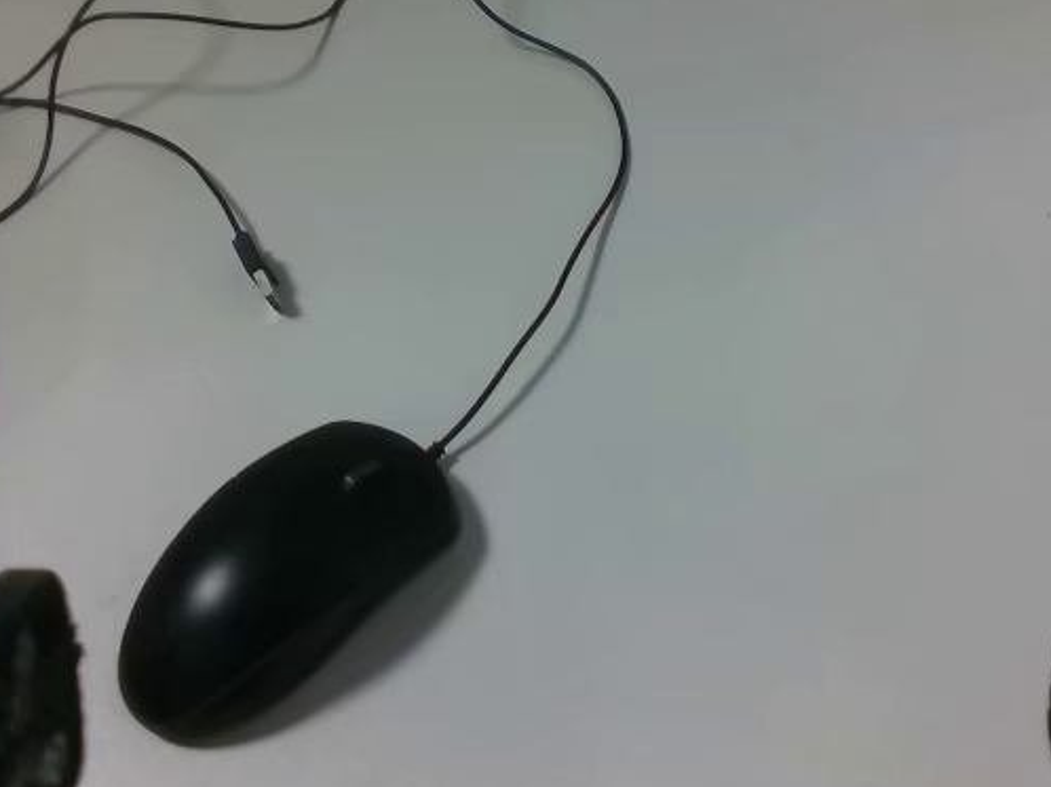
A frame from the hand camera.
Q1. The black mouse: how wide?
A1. 2.3 inches

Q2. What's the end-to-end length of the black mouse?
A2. 4.4 inches

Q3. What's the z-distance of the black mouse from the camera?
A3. 14.5 inches

